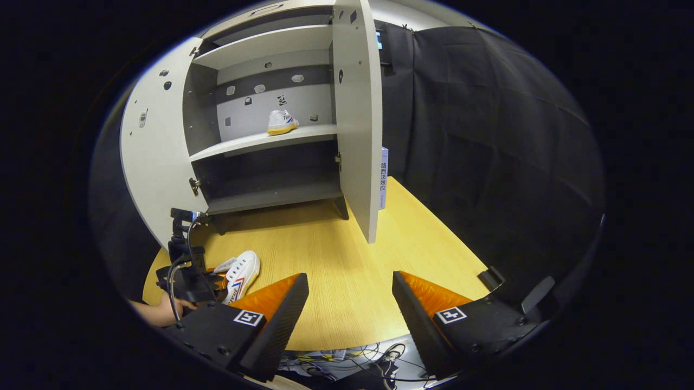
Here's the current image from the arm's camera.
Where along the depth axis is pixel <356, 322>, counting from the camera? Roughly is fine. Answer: The camera is 0.27 m from pixel <356, 322>.
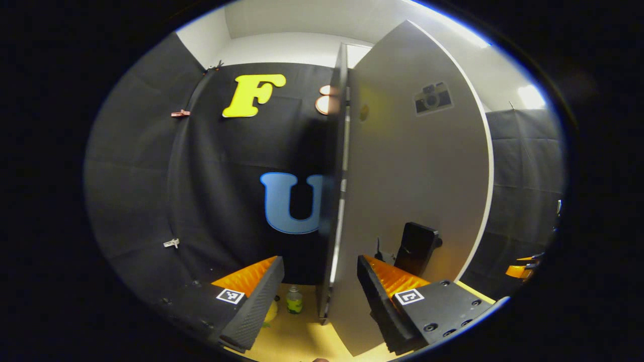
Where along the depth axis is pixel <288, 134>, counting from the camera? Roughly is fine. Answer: The camera is 0.67 m from pixel <288, 134>.
